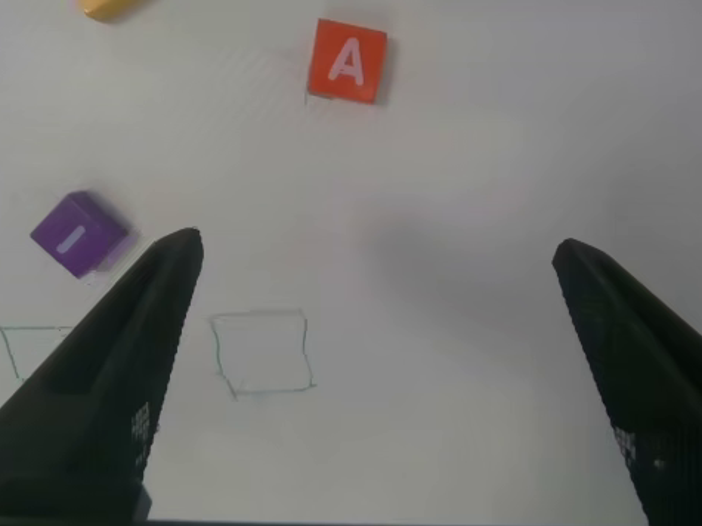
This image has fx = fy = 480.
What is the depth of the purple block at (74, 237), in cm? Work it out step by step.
True size ≈ 3.2 cm
Opposite edges: (55, 259), (102, 208)
Size in pixels = √((102 − 55)² + (259 − 208)²) = 69 px
Distance from the camera = focal length × true size / size in pixels = 480 × 3.2 / 69 = 22.3 cm
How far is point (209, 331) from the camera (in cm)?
25.6
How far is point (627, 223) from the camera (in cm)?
24.7
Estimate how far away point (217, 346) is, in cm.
25.9
